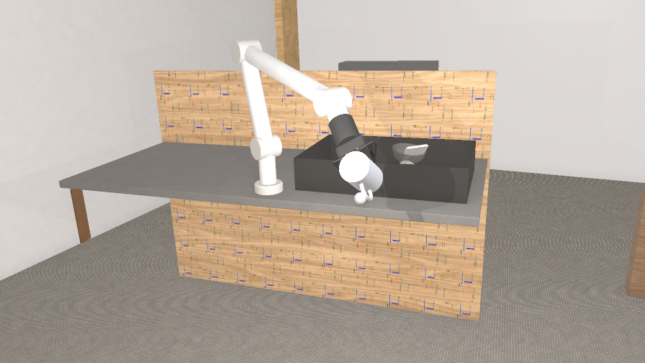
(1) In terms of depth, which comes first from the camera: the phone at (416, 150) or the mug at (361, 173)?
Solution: mug
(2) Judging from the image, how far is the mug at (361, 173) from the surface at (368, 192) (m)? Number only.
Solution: 0.11
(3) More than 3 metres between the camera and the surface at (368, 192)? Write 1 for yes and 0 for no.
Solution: 0
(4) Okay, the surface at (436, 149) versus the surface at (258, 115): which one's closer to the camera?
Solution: surface at (258, 115)
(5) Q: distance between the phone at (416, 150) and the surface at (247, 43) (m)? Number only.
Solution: 0.70
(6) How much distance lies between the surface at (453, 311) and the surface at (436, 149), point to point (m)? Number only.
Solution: 0.86
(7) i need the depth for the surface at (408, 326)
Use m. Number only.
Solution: 2.37
